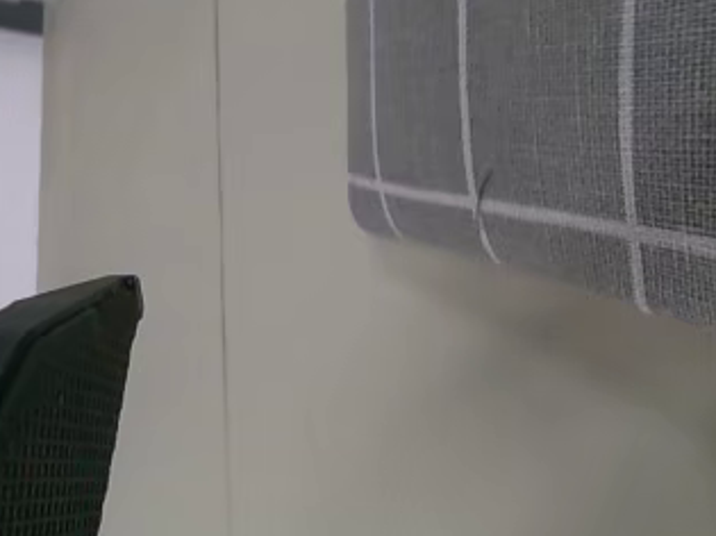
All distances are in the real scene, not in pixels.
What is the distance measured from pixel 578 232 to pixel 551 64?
0.068ft

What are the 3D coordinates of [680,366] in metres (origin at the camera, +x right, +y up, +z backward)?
(0.037, -0.011, -0.104)

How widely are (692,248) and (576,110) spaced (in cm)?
2.4

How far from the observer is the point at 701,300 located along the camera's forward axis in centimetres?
8.7

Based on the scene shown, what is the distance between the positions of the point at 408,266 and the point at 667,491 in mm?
71

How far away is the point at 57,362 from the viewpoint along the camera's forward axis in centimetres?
7.8

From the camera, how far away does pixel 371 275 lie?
178 mm

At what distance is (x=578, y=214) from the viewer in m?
0.10

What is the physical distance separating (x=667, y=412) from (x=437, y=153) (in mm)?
53

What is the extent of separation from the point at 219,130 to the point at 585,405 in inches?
7.25

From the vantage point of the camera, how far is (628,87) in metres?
0.09

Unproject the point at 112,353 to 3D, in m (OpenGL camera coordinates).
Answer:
(-0.025, -0.009, -0.092)

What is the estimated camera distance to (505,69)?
0.386 feet

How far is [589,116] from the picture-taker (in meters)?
0.10

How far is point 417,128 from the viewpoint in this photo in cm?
14.4

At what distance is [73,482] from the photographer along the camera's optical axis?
0.263ft

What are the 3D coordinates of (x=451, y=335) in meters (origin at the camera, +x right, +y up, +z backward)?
(0.015, -0.011, -0.150)
